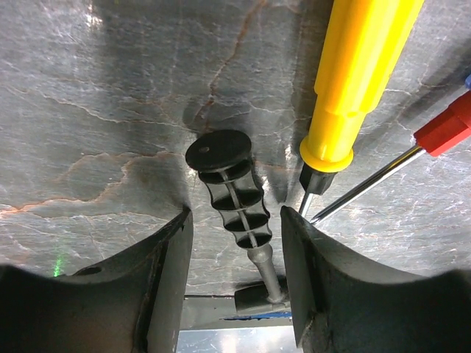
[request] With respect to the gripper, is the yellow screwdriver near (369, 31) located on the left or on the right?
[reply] right
